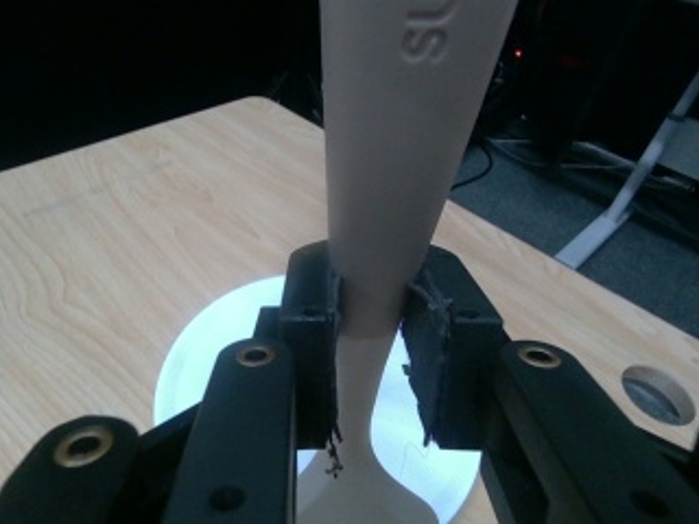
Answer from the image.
What distance separates the handle at (413,118) from the surface at (490,405)? Use meters. A rough figure will do.
about 0.05 metres
Hey, which is nearer the camera, the surface at (5,121) or the surface at (160,140)?
the surface at (160,140)
what is distance of the handle at (413,118) to the camera
Use meters. A rough figure will do.
about 0.06 metres
What distance separates the surface at (129,193) from the surface at (70,103)? Use meters. A rough figure will do.
about 1.05 metres
I'm trying to figure out if the surface at (70,103) or the surface at (612,225) is closer to the camera. Which?
the surface at (70,103)
What is the true 3D distance from the surface at (5,121) to the surface at (158,267)? Use meters. A rough figure will do.
about 1.14 metres
Which of the surface at (158,267) and the surface at (129,193) is at the greater distance from the camera?
the surface at (129,193)
